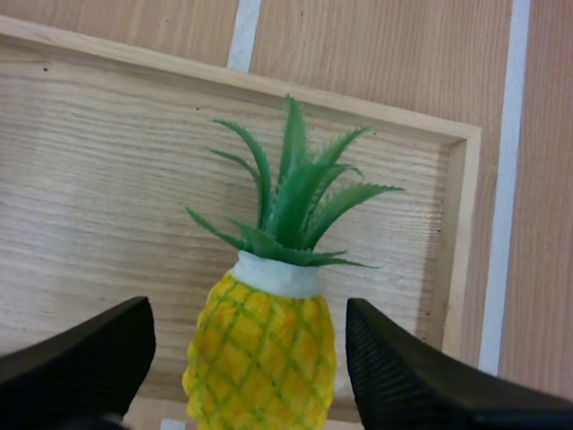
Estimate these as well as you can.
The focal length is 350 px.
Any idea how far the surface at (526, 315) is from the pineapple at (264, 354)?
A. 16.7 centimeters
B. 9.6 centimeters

A. 16.7 centimeters

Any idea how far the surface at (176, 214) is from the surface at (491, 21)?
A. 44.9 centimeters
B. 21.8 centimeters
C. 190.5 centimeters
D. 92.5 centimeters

B. 21.8 centimeters

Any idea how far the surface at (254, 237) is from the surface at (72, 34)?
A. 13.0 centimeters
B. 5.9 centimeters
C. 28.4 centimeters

A. 13.0 centimeters

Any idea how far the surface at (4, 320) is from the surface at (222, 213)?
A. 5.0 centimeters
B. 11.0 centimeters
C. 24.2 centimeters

B. 11.0 centimeters

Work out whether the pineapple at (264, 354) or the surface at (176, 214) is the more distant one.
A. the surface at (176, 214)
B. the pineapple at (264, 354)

A. the surface at (176, 214)

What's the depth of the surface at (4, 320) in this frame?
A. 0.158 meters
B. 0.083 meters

A. 0.158 meters

